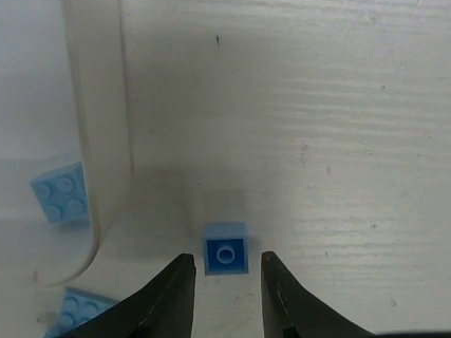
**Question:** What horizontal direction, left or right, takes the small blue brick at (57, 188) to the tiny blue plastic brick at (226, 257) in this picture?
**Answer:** right

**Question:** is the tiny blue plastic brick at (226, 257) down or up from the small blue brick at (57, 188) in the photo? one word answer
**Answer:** down

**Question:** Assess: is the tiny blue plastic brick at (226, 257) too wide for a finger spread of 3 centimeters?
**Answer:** nope

